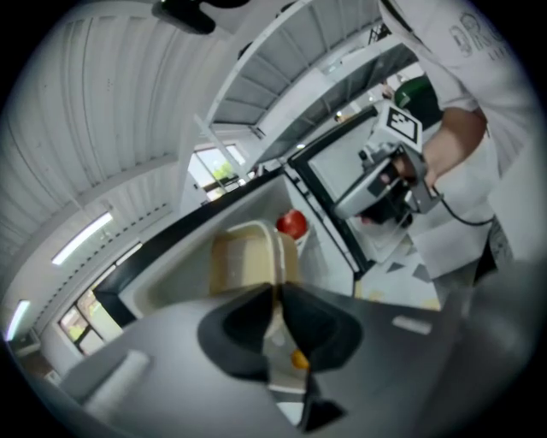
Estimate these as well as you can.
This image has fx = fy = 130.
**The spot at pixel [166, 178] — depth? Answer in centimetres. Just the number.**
215.9

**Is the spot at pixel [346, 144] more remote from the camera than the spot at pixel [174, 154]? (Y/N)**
N

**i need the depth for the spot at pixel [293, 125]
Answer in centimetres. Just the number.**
54.9

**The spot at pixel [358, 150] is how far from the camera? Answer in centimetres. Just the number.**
31.8

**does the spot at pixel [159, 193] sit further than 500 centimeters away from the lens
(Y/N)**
N

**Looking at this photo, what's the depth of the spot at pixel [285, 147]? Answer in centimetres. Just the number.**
94.7

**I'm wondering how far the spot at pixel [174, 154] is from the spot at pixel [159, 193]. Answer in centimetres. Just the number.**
121.1

